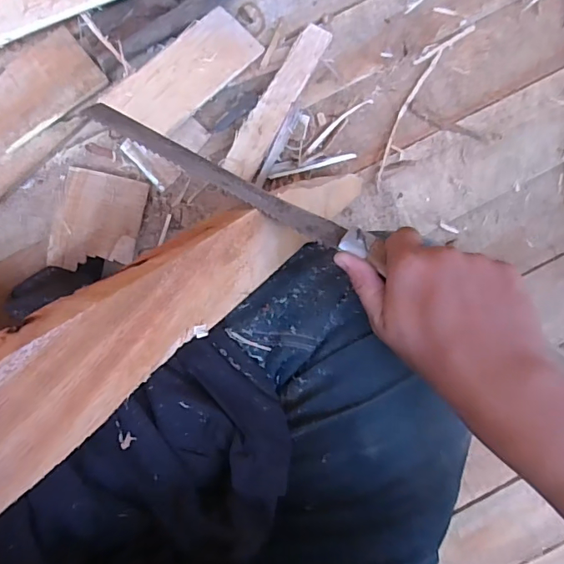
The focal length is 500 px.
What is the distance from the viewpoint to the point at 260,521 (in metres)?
0.336

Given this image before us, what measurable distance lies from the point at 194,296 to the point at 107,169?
0.312m

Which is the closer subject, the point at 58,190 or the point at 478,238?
the point at 58,190

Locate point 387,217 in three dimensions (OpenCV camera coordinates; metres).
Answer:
(0.112, -0.068, 0.555)

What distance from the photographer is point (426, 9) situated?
1.835 ft

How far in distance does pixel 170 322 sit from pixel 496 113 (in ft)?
1.601

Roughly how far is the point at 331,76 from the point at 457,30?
0.145 meters

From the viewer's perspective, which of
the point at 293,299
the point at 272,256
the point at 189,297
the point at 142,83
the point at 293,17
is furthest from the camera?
the point at 293,17

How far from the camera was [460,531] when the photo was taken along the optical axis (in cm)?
56.7

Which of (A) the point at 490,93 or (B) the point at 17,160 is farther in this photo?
(A) the point at 490,93

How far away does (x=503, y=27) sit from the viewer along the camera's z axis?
22.71 inches

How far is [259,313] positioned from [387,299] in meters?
0.101

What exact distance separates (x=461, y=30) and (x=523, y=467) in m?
0.475

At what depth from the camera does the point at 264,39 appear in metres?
0.529

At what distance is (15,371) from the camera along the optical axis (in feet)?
0.524

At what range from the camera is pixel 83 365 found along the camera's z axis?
0.186 meters

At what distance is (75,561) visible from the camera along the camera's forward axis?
1.036ft

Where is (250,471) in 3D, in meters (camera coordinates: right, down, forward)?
(-0.022, 0.129, 0.329)

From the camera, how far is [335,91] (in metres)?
0.547

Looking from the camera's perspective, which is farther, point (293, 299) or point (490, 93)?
point (490, 93)

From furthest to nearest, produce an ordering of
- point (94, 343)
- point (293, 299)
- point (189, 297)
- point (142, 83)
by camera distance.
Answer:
1. point (142, 83)
2. point (293, 299)
3. point (189, 297)
4. point (94, 343)

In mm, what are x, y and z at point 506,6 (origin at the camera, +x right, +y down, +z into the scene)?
(238, -294, 576)

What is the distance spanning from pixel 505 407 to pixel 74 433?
21.8 cm
